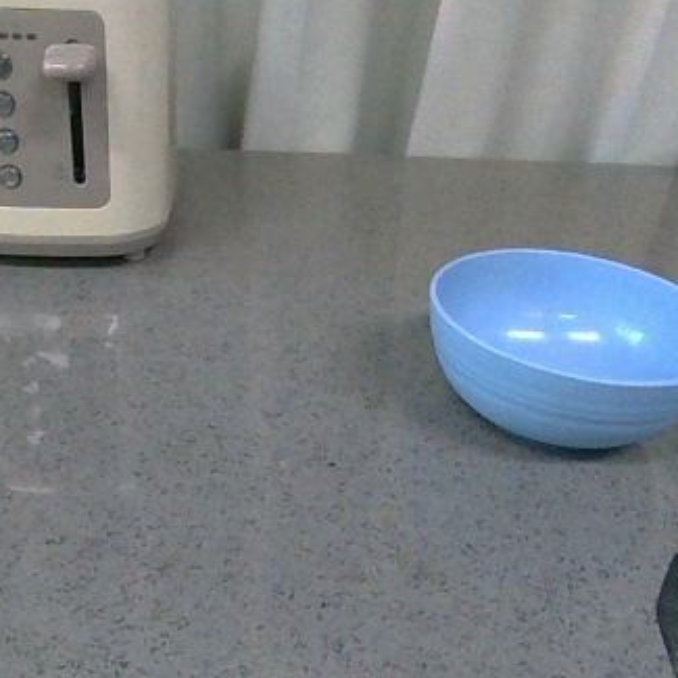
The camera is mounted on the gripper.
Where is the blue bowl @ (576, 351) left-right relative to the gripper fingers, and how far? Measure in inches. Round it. 7 to the right
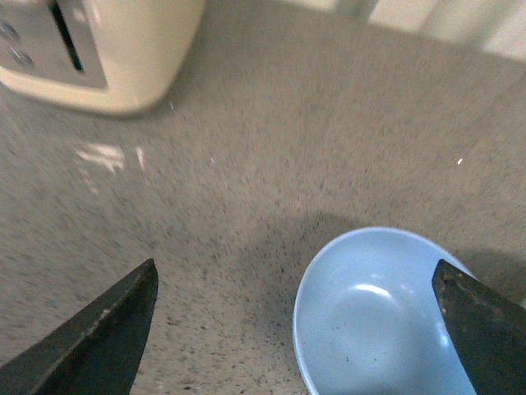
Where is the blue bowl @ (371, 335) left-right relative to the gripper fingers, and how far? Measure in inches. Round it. 3 to the right
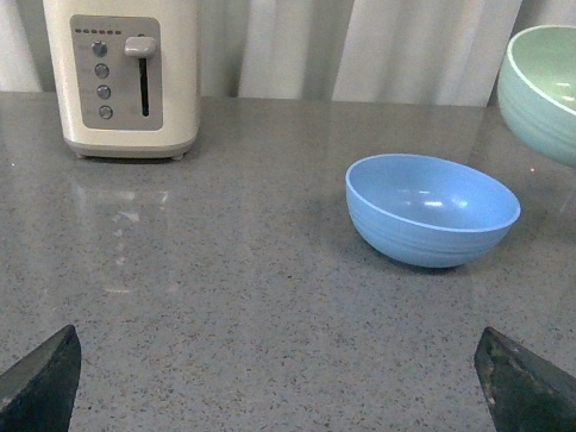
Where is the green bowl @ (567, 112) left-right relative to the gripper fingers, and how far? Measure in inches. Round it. 9 to the right
